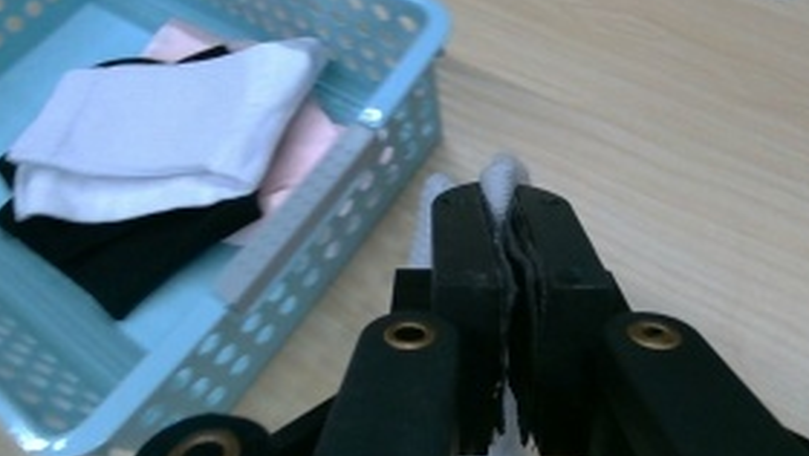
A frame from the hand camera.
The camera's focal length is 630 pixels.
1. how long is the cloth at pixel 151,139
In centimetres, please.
12.7
